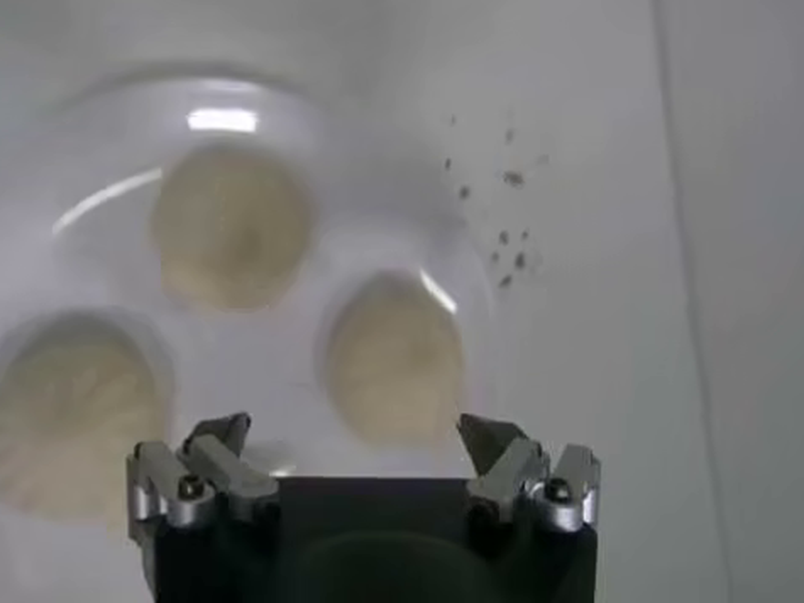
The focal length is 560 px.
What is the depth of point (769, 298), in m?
0.45
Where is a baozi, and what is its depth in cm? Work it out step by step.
Pixel: (393, 359)
Opposite edges: (393, 275), (393, 444)
Span in the image = 444 - 275 = 169 px
Physical span ≈ 10.0 cm
Depth = focal length * physical span / span in the image = 560 * 10.0 / 169 = 33.1 cm
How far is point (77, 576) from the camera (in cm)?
27.3
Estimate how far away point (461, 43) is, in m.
0.38
